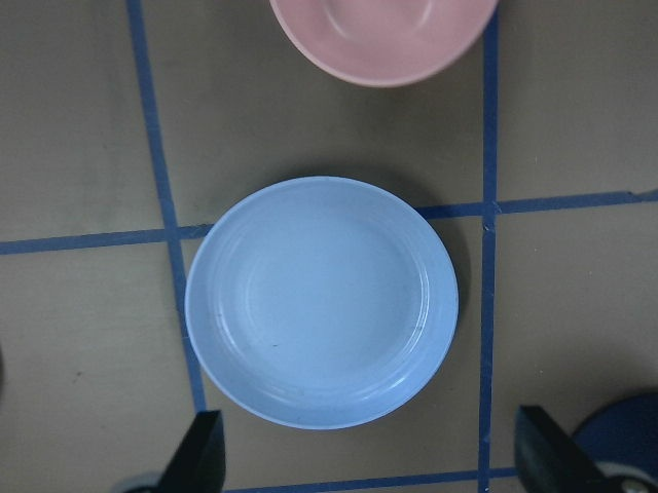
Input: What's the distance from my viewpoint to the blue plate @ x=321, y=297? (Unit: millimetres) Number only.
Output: 374
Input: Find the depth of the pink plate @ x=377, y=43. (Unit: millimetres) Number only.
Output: 313
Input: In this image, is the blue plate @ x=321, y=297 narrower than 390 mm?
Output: Yes.
